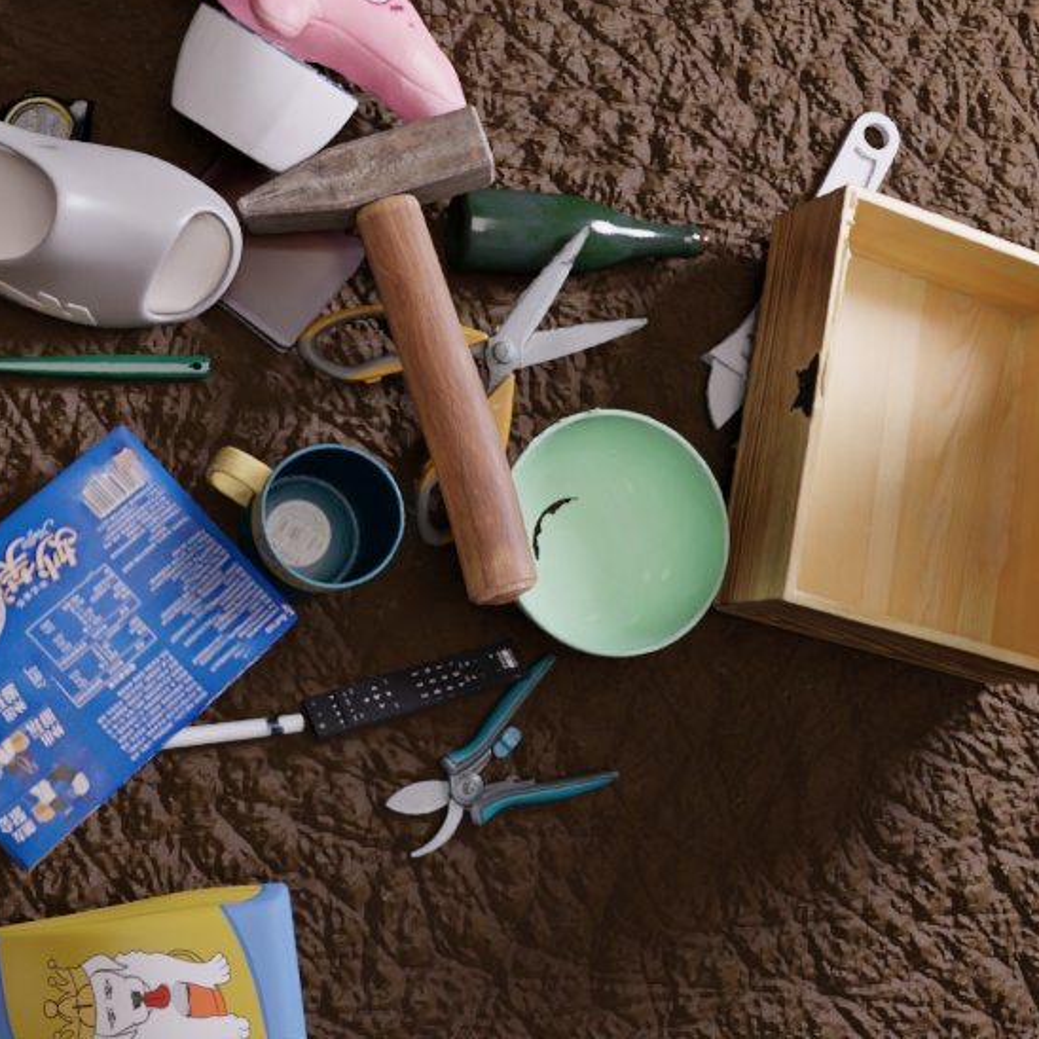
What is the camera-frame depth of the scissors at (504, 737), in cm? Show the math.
Edge pixels: (552, 655), (411, 856)
True size parallel to the image plane ≈ 15.2 cm
Size in the image = √((552 - 411)² + (856 - 655)²) = 246 px
Focal length ≈ 1740 px
Distance from the camera = focal length · true size / size in the image = 1740 · 15.2 / 246 = 107.5 cm
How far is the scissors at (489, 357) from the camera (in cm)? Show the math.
Edge pixels: (363, 382), (604, 221)
True size parallel to the image plane ≈ 18.3 cm
Size in the image = √((604 - 363)² + (382 - 221)²) = 290 px
Distance from the camera = focal length · true size / size in the image = 1740 · 18.3 / 290 = 109.8 cm
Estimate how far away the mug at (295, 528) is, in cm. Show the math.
Edge pixels: (210, 483), (398, 485)
True size parallel to the image plane ≈ 11.1 cm
Size in the image = √((398 - 210)² + (485 - 483)²) = 188 px
Distance from the camera = focal length · true size / size in the image = 1740 · 11.1 / 188 = 102.7 cm
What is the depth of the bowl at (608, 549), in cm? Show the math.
Edge pixels: (620, 410), (620, 658)
True size parallel to the image plane ≈ 15.6 cm
Size in the image = 658 - 410 = 248 px
Distance from the camera = focal length · true size / size in the image = 1740 · 15.6 / 248 = 109.5 cm
